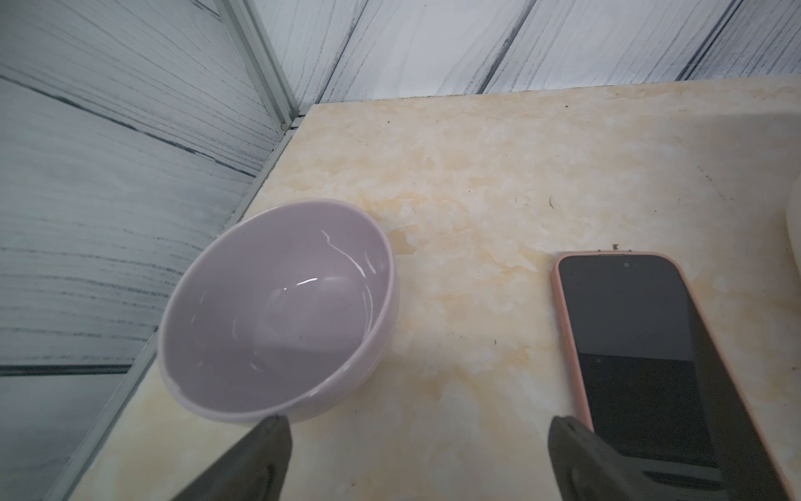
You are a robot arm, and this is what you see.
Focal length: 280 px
With 6 centimeters more along my pointing direction, would I still be short of the lilac bowl @ 276,307?
A) Yes B) No

A)

Give the lateral move that would center the gripper on the lilac bowl @ 276,307.
A) left 8.9 centimeters B) right 8.9 centimeters

A)

